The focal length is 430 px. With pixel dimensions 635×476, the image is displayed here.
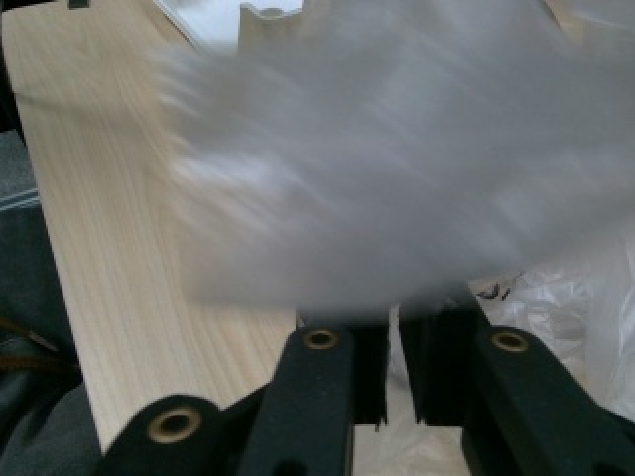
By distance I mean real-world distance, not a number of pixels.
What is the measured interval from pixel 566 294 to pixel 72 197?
315mm

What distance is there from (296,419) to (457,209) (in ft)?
0.159

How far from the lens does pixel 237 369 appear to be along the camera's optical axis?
0.215m

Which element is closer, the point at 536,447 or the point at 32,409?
the point at 536,447

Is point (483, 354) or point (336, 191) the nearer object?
point (483, 354)

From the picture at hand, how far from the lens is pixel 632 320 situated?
0.681ft

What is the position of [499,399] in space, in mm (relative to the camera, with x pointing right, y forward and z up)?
(26, 60, -23)

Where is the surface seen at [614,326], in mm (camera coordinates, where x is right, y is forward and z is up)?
(150, 207, -45)

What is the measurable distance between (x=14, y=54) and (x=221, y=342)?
0.400 m

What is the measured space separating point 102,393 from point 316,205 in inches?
7.09

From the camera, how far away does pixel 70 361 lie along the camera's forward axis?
0.357m

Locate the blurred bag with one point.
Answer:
[423,149]

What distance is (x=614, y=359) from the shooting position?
19.9cm

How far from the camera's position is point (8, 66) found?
42.4cm

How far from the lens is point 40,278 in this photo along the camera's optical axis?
0.378 metres

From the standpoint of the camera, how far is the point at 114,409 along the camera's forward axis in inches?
8.12

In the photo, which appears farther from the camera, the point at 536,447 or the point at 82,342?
the point at 82,342

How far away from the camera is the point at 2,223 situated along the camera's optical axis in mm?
405
